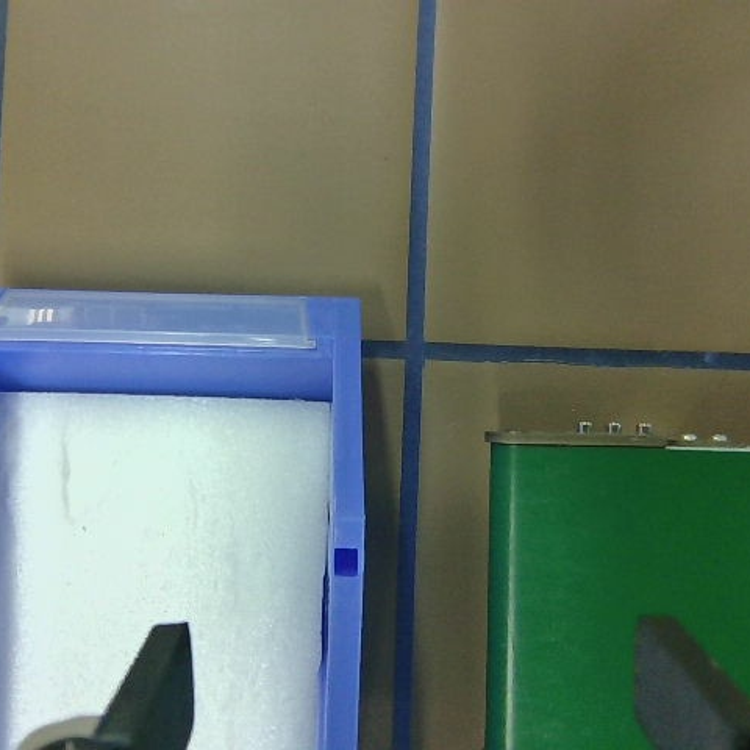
Question: Give the along-axis distance from the fingertip plane to the white foam @ x=144, y=511. Answer in inches.
Answer: 8.0

Question: How far do I shift left or right to line up with the white foam @ x=144, y=511? Answer in inches.
Answer: left 4.7

